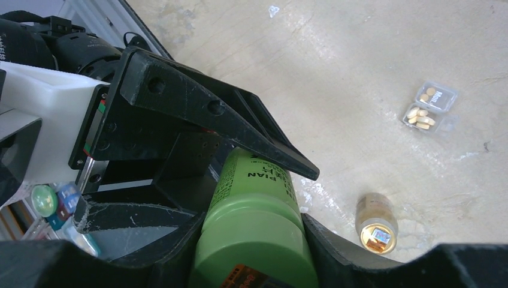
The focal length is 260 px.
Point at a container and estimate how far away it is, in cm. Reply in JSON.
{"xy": [376, 221], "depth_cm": 29.9}
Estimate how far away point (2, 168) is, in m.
0.104
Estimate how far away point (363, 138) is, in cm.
37.4
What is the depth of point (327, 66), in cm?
37.9
